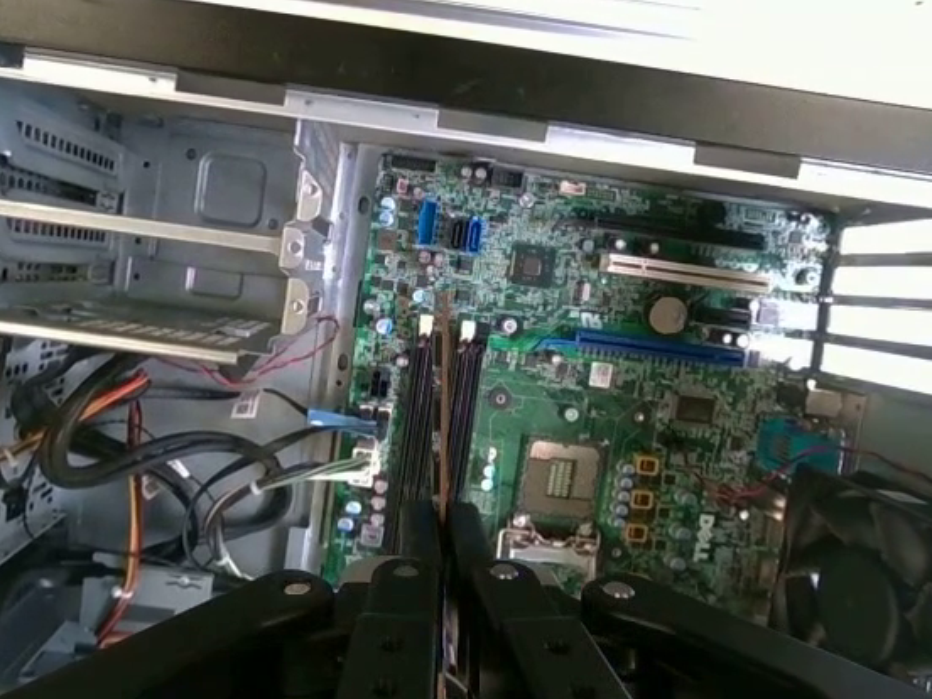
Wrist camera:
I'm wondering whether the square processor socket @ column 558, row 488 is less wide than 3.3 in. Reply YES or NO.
YES

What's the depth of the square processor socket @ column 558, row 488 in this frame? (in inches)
14.0 in

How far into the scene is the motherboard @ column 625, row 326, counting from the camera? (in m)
0.351 m

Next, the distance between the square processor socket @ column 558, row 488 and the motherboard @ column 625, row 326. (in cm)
9.3 cm

